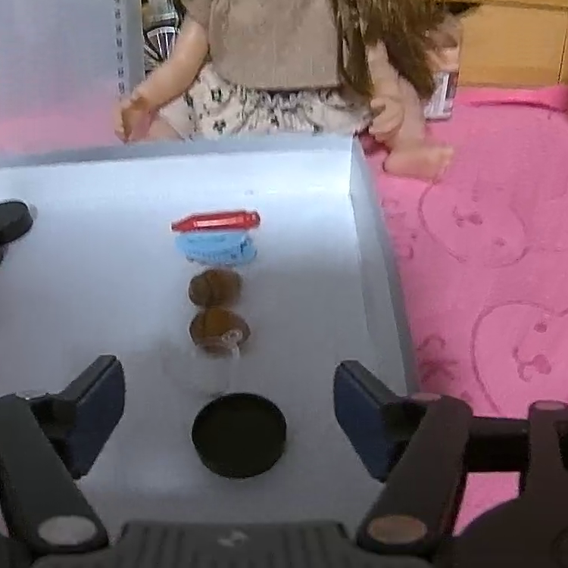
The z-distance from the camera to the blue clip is eleven inches.
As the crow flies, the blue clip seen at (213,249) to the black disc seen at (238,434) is four inches.
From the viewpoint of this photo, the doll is thirteen inches away.
